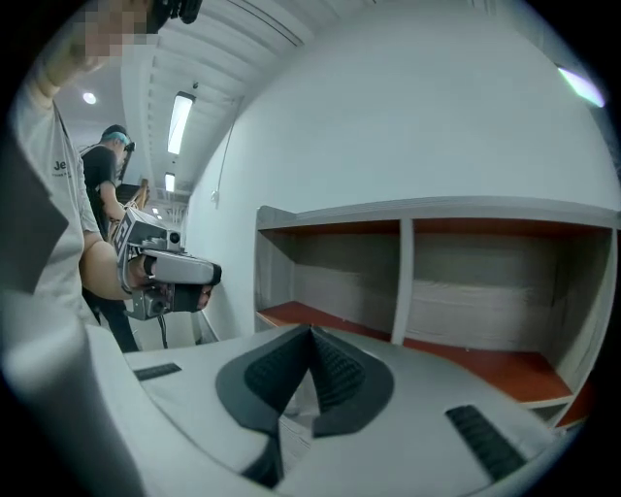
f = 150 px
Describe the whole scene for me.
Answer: A fisheye view shows a white-walled room with a pale shelving unit whose compartments have reddish-brown bases and look empty. On the left, a person in a light top is close to the camera near a handheld device, and another person in dark clothes stands farther back. Ceiling lights shine overhead, and a gripper fills the bottom of the view.
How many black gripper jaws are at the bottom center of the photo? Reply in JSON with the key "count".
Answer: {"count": 2}
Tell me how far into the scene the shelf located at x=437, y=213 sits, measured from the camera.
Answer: 4.9in
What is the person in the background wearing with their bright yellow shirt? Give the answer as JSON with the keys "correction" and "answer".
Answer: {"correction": "The shirt is black, not bright yellow.", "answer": "They are wearing a cap and dark trousers with it."}
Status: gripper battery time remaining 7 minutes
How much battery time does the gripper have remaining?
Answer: The gripper has 7 minutes of battery time remaining.
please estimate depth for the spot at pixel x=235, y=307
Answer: 29.7in
